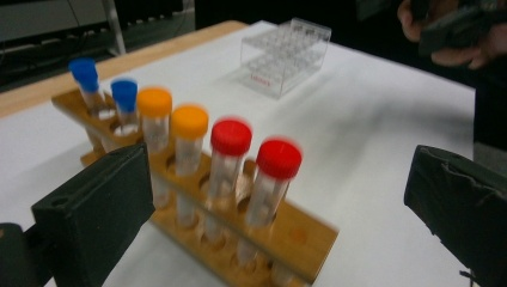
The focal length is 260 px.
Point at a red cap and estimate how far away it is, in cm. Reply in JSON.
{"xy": [279, 157], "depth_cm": 11.5}
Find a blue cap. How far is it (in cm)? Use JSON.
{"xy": [123, 86], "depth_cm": 17.1}
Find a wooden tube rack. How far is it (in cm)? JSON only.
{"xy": [293, 243], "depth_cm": 13.8}
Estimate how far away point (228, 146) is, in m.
0.13
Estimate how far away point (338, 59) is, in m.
0.55
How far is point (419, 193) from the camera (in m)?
0.08
